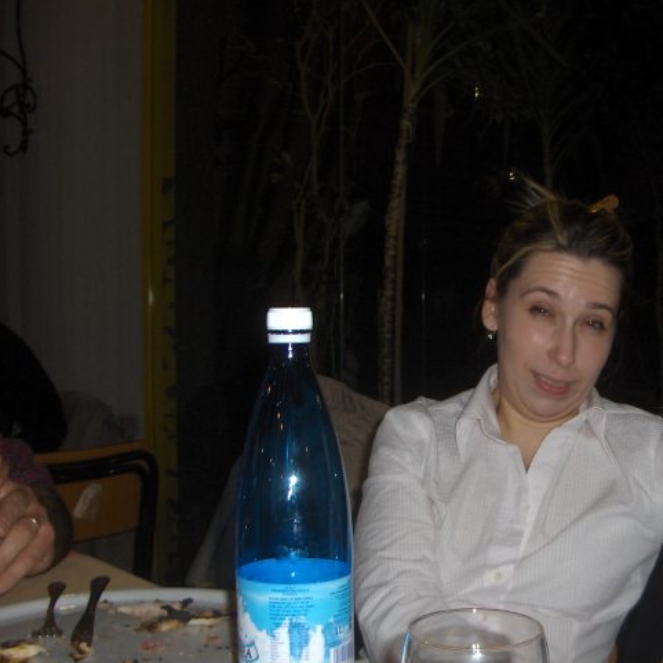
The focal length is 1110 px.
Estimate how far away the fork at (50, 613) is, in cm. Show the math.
Edge pixels: (61, 581), (47, 637)
Real span ≈ 5.4 cm
Span in pixels = sqrt((61 - 47)^2 + (637 - 581)^2) = 58 px
Distance from the camera = focal length * real span / span in pixels = 1110 * 5.4 / 58 = 103.3 cm
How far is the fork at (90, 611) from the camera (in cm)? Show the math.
Edge pixels: (99, 576), (78, 649)
Real span ≈ 7.0 cm
Span in pixels = sqrt((99 - 78)^2 + (649 - 576)^2) = 76 px
Distance from the camera = focal length * real span / span in pixels = 1110 * 7.0 / 76 = 102.2 cm
